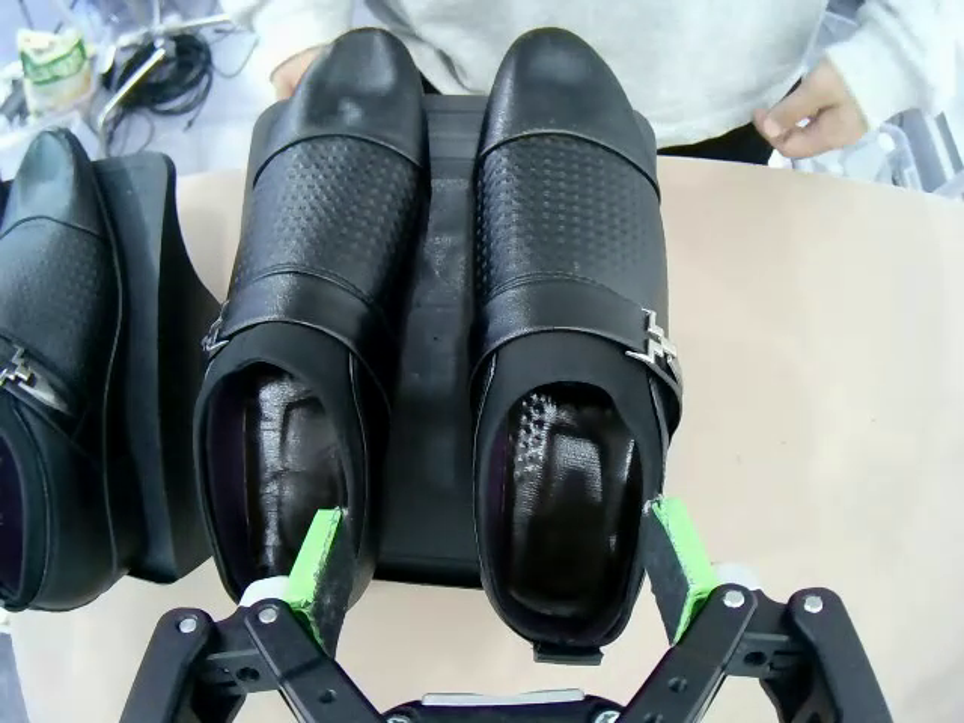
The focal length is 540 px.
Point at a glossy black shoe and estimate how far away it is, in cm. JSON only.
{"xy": [577, 375], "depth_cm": 16.1}
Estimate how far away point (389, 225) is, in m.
0.212
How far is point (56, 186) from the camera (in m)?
0.235
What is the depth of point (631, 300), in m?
0.183
